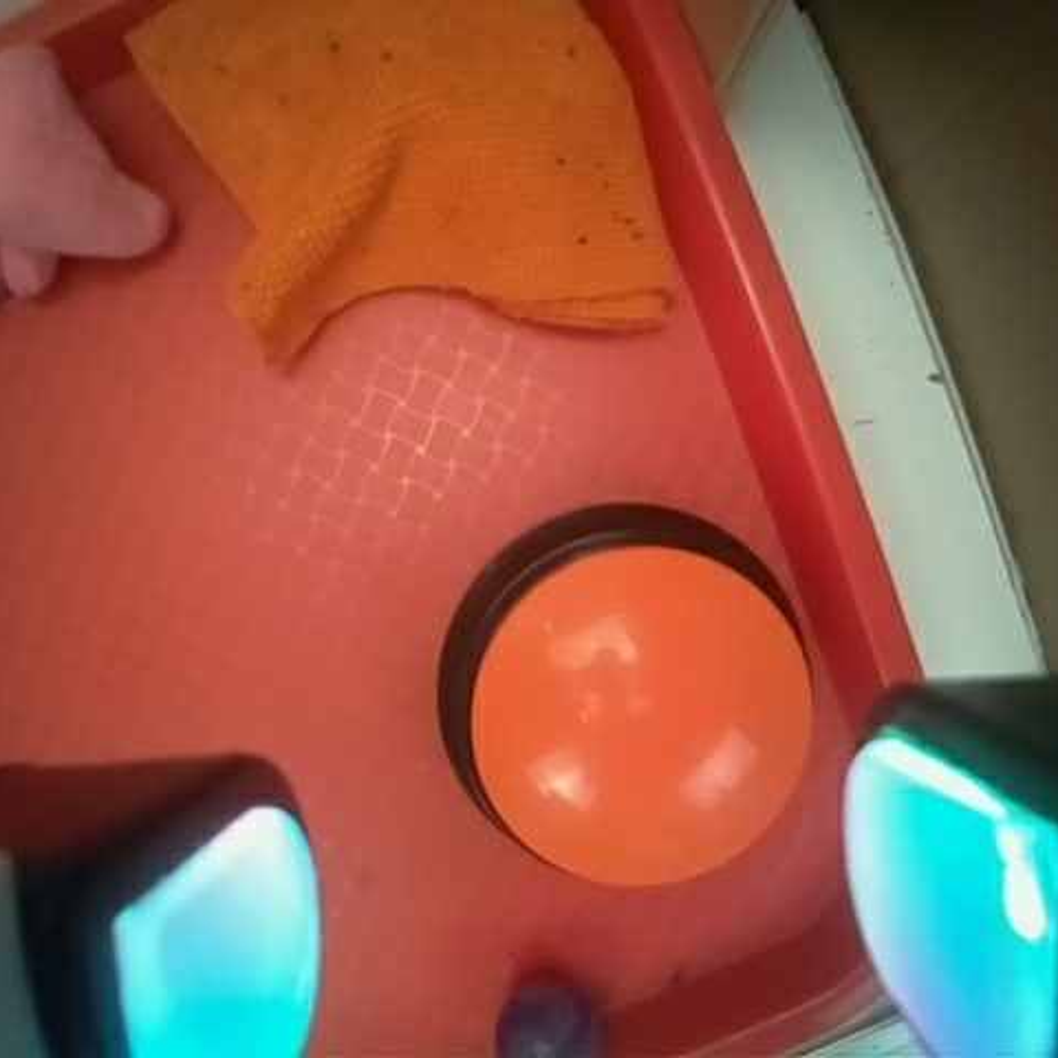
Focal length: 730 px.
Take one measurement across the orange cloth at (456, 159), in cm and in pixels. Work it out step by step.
True size ≈ 9.1 cm
Edges: (224, 182), (641, 141)
Size in pixels = √((641 − 224)² + (182 − 141)²) = 419 px
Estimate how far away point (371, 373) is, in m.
0.168
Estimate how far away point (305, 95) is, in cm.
14.4
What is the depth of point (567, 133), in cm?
14.5
